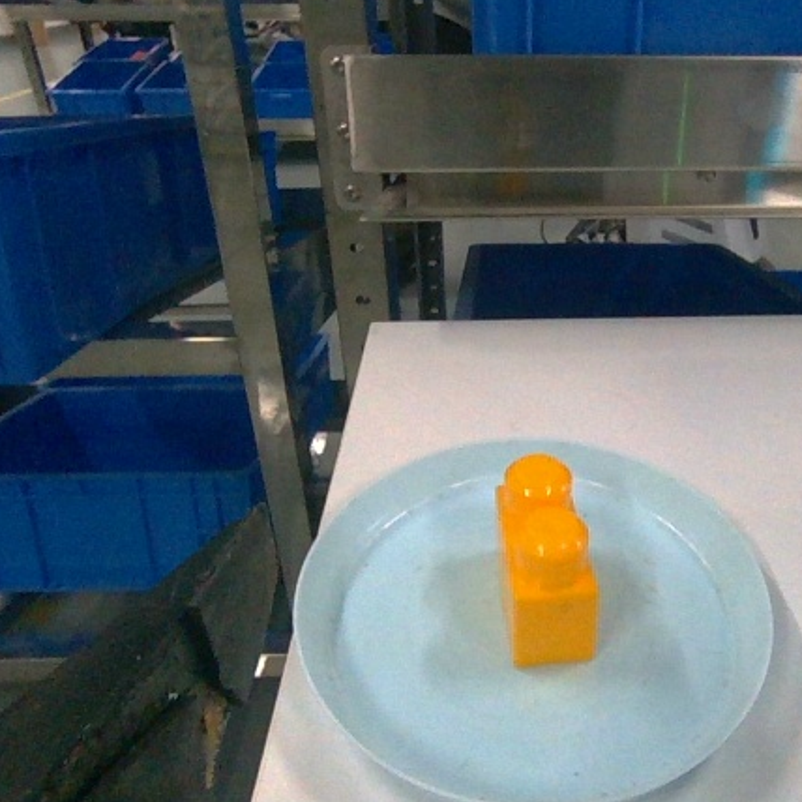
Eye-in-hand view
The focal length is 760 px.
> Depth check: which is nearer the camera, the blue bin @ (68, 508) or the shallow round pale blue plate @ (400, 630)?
shallow round pale blue plate
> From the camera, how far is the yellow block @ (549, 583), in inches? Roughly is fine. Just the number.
10
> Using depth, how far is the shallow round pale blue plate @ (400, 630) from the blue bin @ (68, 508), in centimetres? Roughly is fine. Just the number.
77
